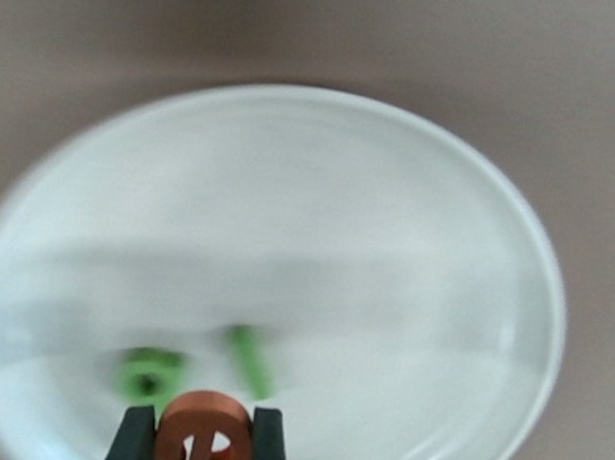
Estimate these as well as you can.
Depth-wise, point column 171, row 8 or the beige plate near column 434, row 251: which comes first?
point column 171, row 8
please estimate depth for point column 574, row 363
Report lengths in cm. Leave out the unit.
24.9
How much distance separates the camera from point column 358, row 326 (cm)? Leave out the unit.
22.6
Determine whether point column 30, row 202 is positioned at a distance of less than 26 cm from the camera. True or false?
true
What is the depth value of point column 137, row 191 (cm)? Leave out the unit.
19.2
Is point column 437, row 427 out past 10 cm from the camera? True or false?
true
